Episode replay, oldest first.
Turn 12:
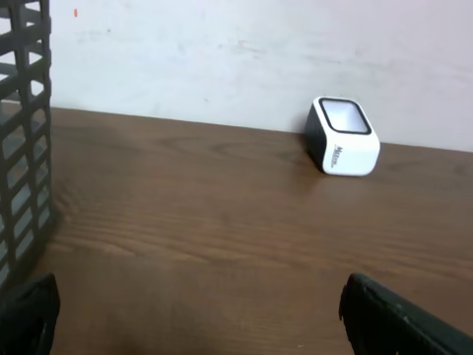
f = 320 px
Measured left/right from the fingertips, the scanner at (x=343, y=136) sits 21.5 cm right.
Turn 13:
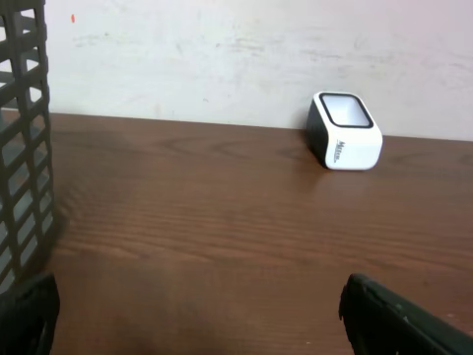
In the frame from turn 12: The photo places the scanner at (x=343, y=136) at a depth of 47.3 cm.
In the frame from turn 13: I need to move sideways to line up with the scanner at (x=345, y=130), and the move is 21.6 cm right.
